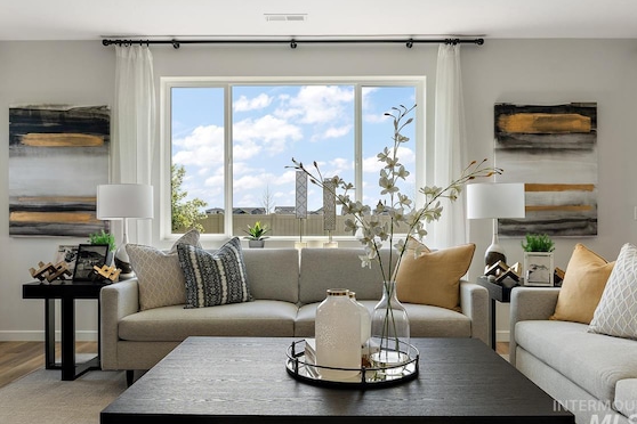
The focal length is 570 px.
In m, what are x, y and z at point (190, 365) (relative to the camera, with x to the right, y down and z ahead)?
(-0.45, 0.54, 2.02)

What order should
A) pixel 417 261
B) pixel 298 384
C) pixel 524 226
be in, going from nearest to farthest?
pixel 298 384, pixel 417 261, pixel 524 226

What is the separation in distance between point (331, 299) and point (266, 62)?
330 centimetres

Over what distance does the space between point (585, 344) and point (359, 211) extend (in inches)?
50.3

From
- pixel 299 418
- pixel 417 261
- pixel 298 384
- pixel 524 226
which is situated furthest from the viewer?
pixel 524 226

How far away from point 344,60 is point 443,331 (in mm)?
2503

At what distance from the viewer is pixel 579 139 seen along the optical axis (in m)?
4.67

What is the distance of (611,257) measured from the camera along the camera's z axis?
4662 mm

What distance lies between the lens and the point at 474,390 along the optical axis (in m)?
1.73

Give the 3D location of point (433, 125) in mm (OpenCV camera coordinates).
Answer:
(952, -714, 4769)

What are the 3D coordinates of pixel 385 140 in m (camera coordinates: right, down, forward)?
(0.57, -0.61, 4.91)

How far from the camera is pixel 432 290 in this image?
11.8 ft

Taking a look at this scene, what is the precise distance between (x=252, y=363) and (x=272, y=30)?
10.3 feet

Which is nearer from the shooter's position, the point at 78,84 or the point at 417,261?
the point at 417,261

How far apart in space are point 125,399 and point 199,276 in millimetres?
1945

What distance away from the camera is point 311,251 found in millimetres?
3965

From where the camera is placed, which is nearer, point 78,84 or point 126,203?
point 126,203

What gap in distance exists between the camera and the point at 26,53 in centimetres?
477

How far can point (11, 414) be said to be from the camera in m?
2.93

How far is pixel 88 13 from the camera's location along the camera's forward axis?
4.13 metres

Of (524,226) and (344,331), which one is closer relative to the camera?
(344,331)

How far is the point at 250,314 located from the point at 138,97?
2.30m

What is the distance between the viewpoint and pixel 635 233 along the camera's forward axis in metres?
4.68
